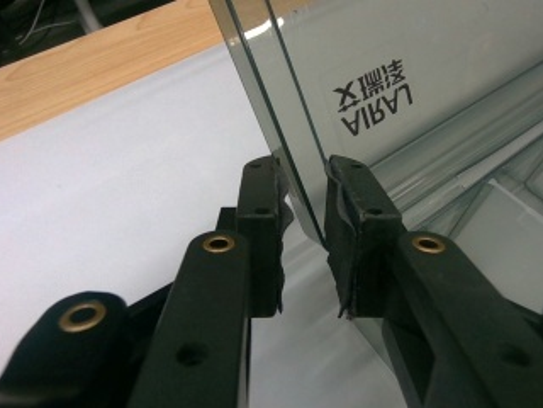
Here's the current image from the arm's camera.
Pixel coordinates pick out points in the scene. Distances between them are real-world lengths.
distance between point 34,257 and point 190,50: 0.169 m
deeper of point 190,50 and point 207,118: point 190,50
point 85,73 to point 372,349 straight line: 0.240 m
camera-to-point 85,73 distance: 0.245 m
